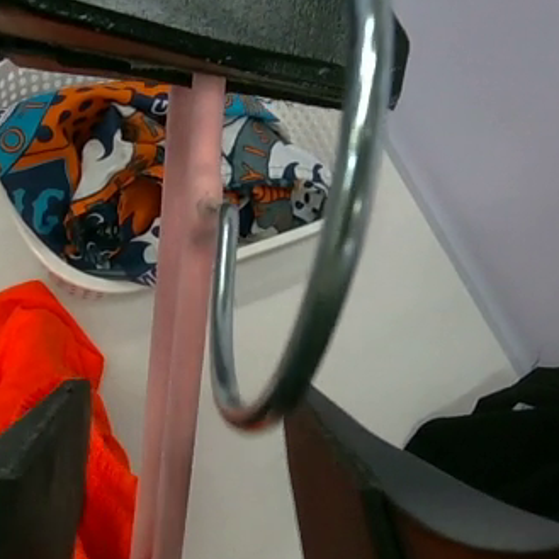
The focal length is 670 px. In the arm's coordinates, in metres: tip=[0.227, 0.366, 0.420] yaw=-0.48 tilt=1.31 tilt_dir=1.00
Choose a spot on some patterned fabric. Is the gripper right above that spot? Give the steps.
Patterned fabric: pixel (73, 153)
Going straight down, the gripper lands at: (184, 393)
Offset right in the picture ≈ 0.001 m
Offset up in the picture ≈ 0.263 m
Picture right, in the arm's axes = (cos(yaw), sin(yaw)) = (cos(-0.48), sin(-0.48)) = (0.887, -0.462)
Picture up, in the arm's axes = (-sin(yaw), cos(yaw)) = (0.462, 0.887)
Move = offset right × picture right + offset up × picture up = 0.001 × (0.887, -0.462) + 0.263 × (0.462, 0.887) = (0.122, 0.233) m
New position = tip + move = (0.227, 0.366) + (0.122, 0.233) = (0.349, 0.599) m
Distance to move = √(0.122² + 0.233²) = 0.263 m
Lined up (within 0.02 m)? 0.263 ≥ 0.02, so no
